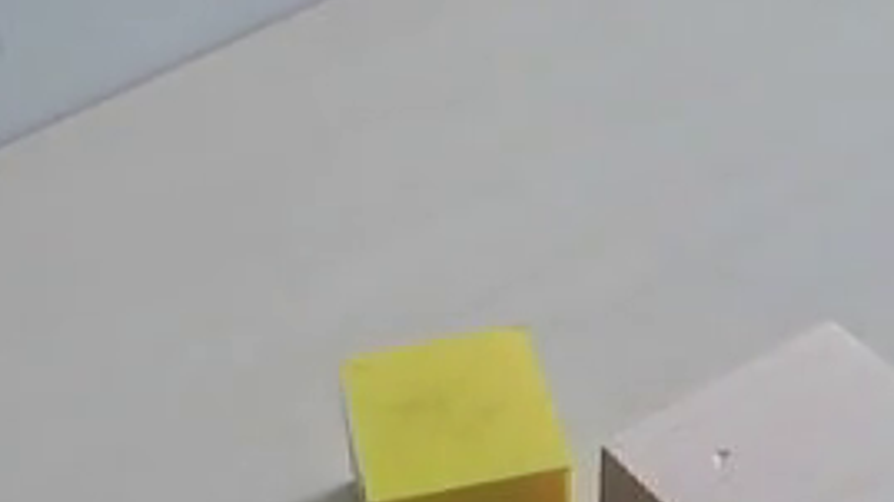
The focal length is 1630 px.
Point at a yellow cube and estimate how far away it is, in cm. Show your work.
Pixel: (456, 440)
Opposite edges: (362, 487), (571, 450)
Size in pixels = sqrt((571 - 362)**2 + (487 - 450)**2) = 212 px
Physical size ~ 6.2 cm
Depth = focal length * physical size / size in pixels = 1630 * 6.2 / 212 = 47.7 cm
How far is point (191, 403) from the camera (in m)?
0.594
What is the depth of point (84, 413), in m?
0.599
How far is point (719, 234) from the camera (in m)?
0.606
